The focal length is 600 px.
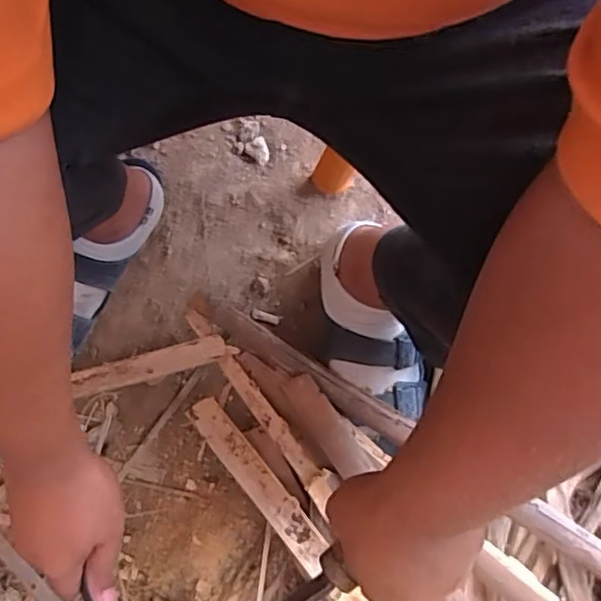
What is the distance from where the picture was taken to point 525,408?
0.297m

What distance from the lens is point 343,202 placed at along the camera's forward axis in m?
0.760

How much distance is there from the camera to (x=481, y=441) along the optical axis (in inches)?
12.33

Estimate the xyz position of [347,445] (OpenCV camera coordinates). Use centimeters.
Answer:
(3.6, 14.3, 62.2)

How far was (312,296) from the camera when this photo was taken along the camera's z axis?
729mm

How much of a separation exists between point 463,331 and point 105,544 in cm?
27.1

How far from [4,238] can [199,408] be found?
0.395m

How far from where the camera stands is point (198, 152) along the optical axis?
718mm

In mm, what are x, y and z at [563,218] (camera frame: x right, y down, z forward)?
(103, -34, 291)

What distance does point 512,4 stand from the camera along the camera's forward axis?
0.366 meters

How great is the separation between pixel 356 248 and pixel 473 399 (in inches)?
13.44

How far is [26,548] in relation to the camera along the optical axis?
38.6 centimetres

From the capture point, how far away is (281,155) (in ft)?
2.460

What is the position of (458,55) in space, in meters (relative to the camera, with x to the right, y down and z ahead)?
(0.081, -0.139, 0.378)

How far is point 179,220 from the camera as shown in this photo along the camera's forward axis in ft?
2.288
